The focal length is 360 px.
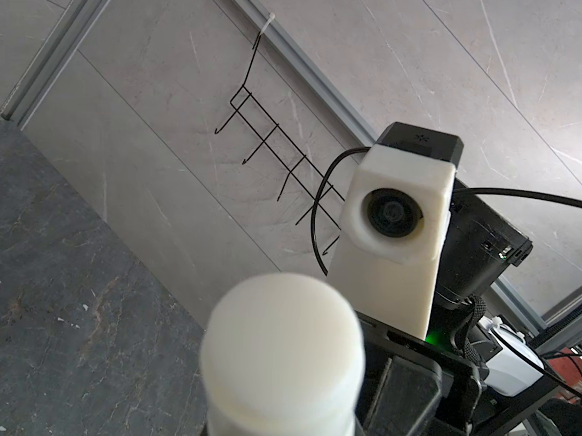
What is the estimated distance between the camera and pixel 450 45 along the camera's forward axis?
0.628m

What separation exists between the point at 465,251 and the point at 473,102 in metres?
0.528

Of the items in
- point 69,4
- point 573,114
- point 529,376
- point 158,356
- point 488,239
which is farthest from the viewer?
point 69,4

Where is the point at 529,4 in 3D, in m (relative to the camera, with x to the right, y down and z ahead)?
(0.388, -0.325, 0.602)

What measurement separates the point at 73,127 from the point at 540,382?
0.885 m

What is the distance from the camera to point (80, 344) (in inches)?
18.88

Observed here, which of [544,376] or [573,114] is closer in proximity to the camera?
[544,376]

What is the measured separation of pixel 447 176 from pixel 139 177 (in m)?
0.731

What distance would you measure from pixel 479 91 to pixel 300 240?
403 millimetres

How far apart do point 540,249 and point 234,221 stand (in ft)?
1.878

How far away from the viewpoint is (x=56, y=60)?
0.698 meters

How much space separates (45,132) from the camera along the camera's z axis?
0.754 m

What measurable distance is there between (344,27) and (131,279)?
574 millimetres

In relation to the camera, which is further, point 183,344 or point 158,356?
point 183,344

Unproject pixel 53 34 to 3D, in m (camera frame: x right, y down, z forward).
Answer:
(-0.456, -0.328, 0.680)

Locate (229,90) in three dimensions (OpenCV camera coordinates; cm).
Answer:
(-11.8, -22.8, 69.0)

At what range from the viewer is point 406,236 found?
13.0 cm

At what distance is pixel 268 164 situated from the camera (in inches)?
27.63

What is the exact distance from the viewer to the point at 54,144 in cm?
75.6

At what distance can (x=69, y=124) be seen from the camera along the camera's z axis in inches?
29.31

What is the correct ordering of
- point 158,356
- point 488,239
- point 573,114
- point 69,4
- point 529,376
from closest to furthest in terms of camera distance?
point 488,239
point 529,376
point 158,356
point 573,114
point 69,4

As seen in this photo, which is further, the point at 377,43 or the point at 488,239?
the point at 377,43

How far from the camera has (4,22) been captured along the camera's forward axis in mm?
590
